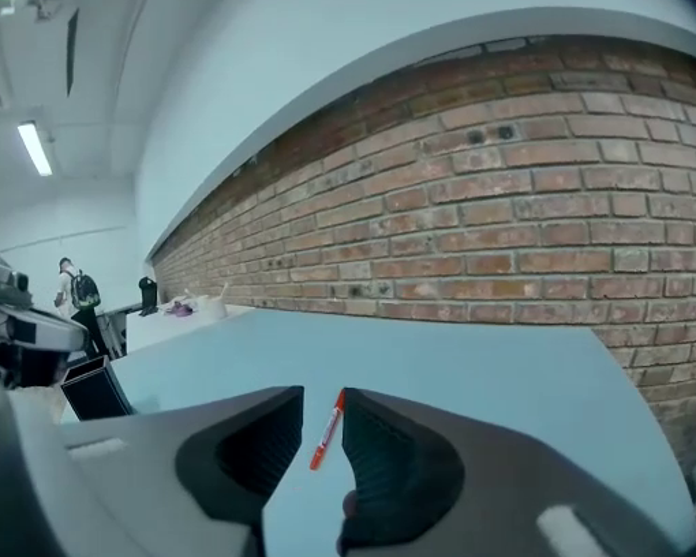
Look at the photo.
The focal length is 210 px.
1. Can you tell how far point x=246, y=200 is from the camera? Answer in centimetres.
roughly 82.5cm
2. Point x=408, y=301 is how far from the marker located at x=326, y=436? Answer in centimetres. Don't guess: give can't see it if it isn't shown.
roughly 39.4cm
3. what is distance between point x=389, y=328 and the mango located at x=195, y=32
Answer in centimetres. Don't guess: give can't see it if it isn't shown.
can't see it
